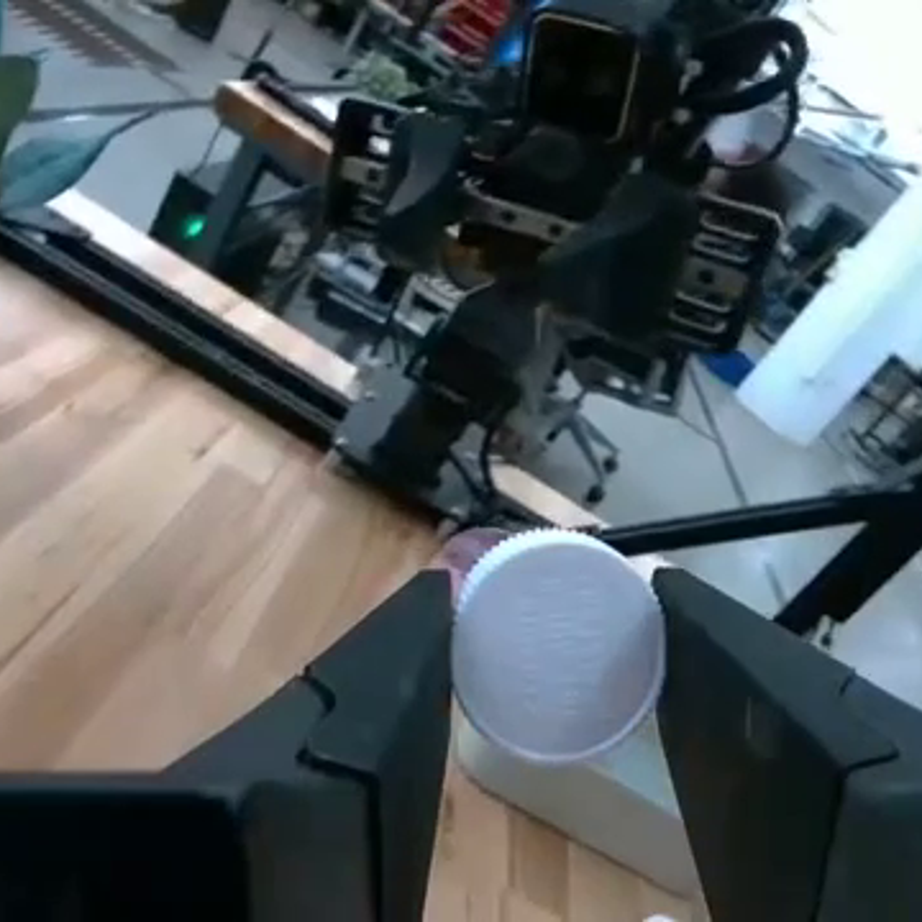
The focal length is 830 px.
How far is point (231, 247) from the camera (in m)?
1.83
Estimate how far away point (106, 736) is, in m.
0.37
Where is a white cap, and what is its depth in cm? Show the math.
Pixel: (562, 631)
Edges: (559, 531), (559, 761)
Apparent span = 761 - 531 = 230 px
Actual span ≈ 2.6 cm
Distance from the camera = focal length × actual span / apparent span = 830 × 2.6 / 230 = 9.4 cm
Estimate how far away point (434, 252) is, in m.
0.35
